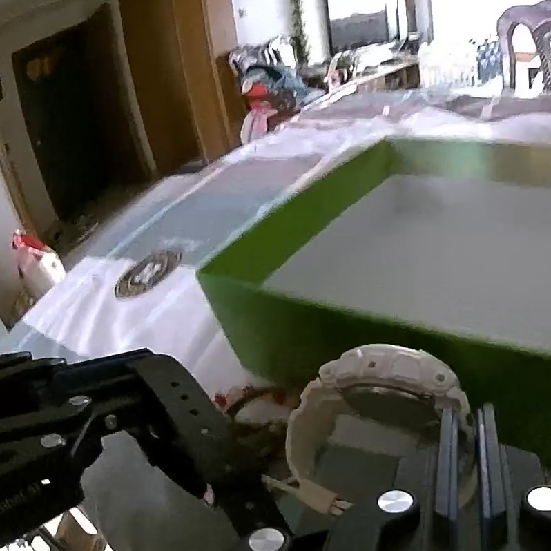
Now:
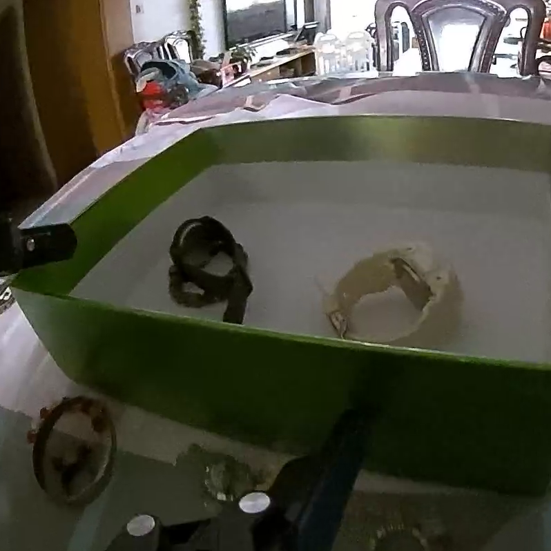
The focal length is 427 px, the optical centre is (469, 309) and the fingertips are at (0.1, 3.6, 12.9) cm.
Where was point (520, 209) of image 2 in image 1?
out of view
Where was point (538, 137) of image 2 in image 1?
out of view
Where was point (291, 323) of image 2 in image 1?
[514, 335]
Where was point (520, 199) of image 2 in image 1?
out of view
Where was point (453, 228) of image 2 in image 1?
out of view
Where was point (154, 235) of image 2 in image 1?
[340, 236]
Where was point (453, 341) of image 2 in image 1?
out of view
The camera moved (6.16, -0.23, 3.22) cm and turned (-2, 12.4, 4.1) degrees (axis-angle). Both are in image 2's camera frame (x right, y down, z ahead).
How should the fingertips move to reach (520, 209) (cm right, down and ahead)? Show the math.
Same point in image 1: out of view, so can't triangulate
Depth ≈ 27.5 cm
Right of the camera ≈ 3.3 cm
Down from the camera ≈ -6.6 cm
Offset = (right, down, depth) − fingertips = (3.3, -6.6, 27.5) − (0.1, 3.6, 12.9) = (3.2, -10.2, 14.6) cm
Is that point where the fingertips would close? no
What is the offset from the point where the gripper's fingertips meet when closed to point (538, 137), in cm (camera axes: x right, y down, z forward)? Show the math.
Same point in image 1: out of view, so can't triangulate
Depth ≈ 26.5 cm
Right of the camera ≈ 4.5 cm
Down from the camera ≈ -11.5 cm
Offset = (right, down, depth) − fingertips = (4.5, -11.5, 26.5) − (0.1, 3.6, 12.9) = (4.4, -15.1, 13.6) cm
Is that point where the fingertips would close? no
